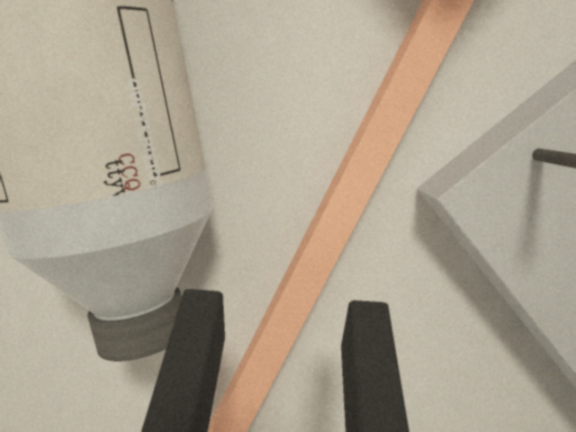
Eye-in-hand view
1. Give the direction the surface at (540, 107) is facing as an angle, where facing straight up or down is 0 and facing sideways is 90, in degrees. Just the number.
90
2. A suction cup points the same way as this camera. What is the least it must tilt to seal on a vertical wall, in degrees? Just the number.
77
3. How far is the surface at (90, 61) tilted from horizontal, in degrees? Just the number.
24
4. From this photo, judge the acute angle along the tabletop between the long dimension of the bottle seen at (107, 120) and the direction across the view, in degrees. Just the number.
81
